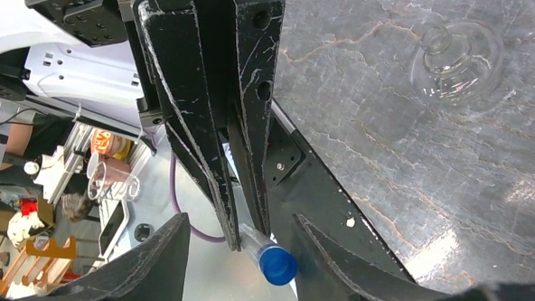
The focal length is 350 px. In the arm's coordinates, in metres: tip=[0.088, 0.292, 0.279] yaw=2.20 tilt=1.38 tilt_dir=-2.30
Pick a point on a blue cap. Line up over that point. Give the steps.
Blue cap: at (278, 266)
Spot straight below the gripper: (458, 276)
Gap right in the picture ≈ 0.018 m (measured in the arm's xy plane; from this camera angle, the point appears left of the landing spot)
Gap up in the picture ≈ -0.021 m (measured in the arm's xy plane; from this camera angle, the point appears above the landing spot)
Picture right, in the arm's axes = (cos(yaw), sin(yaw)) = (cos(2.20), sin(2.20)) = (-0.589, 0.808)
Picture up, in the arm's axes = (-sin(yaw), cos(yaw)) = (-0.808, -0.589)
Move = gap right * picture right + gap up * picture up = 0.018 * (-0.589, 0.808) + (-0.021) * (-0.808, -0.589) = (0.006, 0.027) m
New position = tip + move = (0.088, 0.292) + (0.006, 0.027) = (0.094, 0.319) m
Distance to move = sqrt(0.006^2 + 0.027^2) = 0.028 m
Lined up before moving (within 0.02 m)? 0.028 >= 0.02, so no
